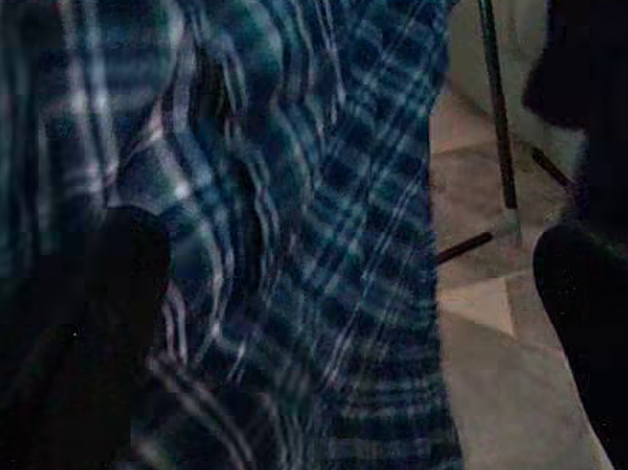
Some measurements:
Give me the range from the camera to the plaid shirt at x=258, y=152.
141 millimetres

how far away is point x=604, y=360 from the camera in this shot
81 millimetres

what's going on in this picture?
a dim close-up of dark blue plaid fabric hanging in folds between dark gripper fingers, with a pale floor and a thin dark pole behind it on the right.

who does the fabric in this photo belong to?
i can't tell who owns it just from the photo.

